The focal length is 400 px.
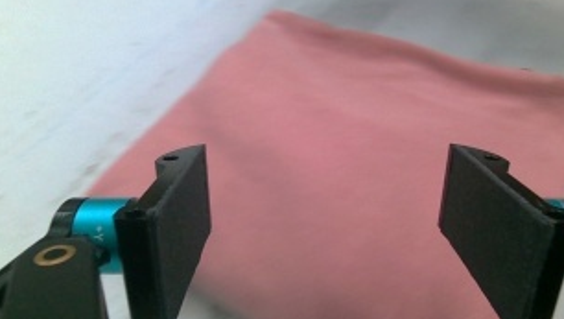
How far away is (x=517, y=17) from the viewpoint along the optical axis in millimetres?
266

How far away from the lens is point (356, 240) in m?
0.171

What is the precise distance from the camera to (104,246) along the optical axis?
0.079 meters

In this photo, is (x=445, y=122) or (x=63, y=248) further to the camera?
(x=445, y=122)

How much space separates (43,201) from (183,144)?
0.231ft

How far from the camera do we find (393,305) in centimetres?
15.3

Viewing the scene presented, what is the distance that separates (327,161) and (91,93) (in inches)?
5.78

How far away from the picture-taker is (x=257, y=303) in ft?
0.507

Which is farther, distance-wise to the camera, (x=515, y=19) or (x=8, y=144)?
(x=515, y=19)

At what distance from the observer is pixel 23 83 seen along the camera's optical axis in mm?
245

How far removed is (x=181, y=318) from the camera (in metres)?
0.154

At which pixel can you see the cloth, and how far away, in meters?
[362,177], 0.190 meters

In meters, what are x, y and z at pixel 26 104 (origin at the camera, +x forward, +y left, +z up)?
(0.234, 0.148, 0.032)

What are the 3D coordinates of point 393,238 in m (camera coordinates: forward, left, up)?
(0.170, -0.048, -0.034)

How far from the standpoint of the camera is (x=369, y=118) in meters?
0.213

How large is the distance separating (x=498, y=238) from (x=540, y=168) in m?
0.133

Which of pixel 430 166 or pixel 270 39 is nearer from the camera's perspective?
pixel 430 166

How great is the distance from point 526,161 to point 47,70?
27.9 centimetres
